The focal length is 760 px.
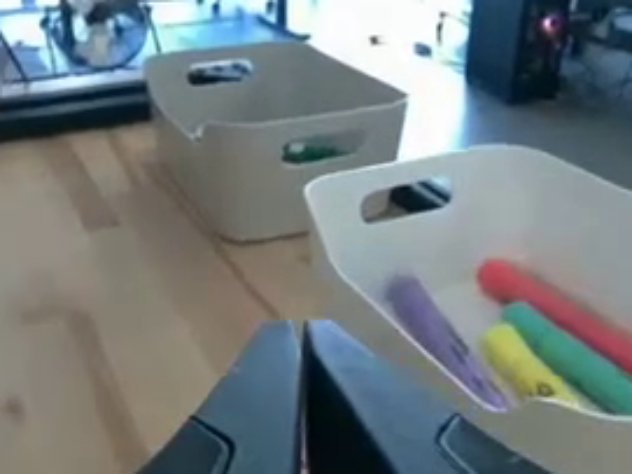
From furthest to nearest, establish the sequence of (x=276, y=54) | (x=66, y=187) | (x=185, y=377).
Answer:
(x=276, y=54) → (x=66, y=187) → (x=185, y=377)

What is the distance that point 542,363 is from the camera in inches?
13.96

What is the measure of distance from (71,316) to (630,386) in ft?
0.902

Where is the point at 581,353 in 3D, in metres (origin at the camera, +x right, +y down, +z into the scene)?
(0.118, 0.052, 0.354)

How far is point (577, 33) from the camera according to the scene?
3.521 m

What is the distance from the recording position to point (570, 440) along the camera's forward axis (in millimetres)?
237

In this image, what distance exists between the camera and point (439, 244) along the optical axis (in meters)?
0.420

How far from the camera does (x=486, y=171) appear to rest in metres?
0.419

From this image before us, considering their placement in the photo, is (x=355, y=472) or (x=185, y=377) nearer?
(x=355, y=472)

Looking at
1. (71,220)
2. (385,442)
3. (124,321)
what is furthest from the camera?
(71,220)

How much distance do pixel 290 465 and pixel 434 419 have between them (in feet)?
0.056

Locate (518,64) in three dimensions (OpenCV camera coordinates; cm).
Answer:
(88.8, -76.6, 347.0)

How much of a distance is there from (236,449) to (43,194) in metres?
0.517

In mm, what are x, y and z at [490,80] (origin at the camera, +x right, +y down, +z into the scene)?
(797, -724, 3612)

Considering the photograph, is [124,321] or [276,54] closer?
[124,321]

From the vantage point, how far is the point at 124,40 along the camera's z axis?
357.2 centimetres

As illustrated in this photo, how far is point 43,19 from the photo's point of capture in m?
3.517

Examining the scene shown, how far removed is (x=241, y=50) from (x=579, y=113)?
2.999m

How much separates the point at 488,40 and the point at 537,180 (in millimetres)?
3377

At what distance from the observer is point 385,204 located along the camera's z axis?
0.506 meters

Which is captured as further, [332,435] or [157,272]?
[157,272]

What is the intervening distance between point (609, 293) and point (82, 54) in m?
3.474

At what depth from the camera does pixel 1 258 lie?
45.9 centimetres
